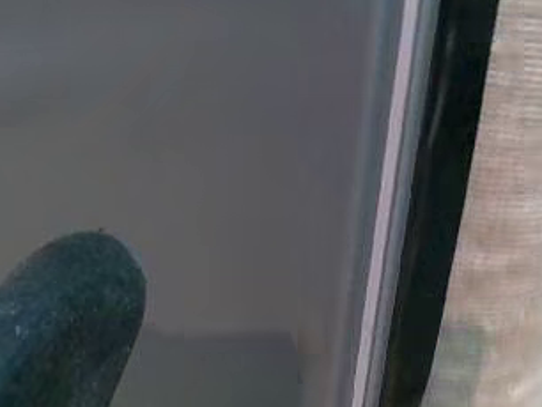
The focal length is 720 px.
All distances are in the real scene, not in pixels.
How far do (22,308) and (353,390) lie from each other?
14.0 centimetres

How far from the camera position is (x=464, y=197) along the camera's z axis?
0.547 ft

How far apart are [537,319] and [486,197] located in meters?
0.05

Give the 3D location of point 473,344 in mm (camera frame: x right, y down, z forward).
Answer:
(56, 39, 197)

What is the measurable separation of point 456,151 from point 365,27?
3.5 cm

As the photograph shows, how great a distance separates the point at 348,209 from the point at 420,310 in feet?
0.10

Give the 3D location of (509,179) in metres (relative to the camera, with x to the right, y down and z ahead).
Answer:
(0.060, -0.006, 0.178)

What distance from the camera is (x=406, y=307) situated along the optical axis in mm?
180

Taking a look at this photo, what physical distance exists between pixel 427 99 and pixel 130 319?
3.67 inches

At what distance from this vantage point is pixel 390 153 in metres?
0.17

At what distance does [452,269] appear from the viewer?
0.599 ft

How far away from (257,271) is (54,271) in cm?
12.0

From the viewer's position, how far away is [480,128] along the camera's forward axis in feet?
0.55

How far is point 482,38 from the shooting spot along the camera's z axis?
152 millimetres

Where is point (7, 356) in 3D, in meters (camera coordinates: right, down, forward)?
(-0.024, 0.014, 0.067)

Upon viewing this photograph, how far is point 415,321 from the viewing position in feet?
0.59

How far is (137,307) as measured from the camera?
0.10 meters

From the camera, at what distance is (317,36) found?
0.17 m
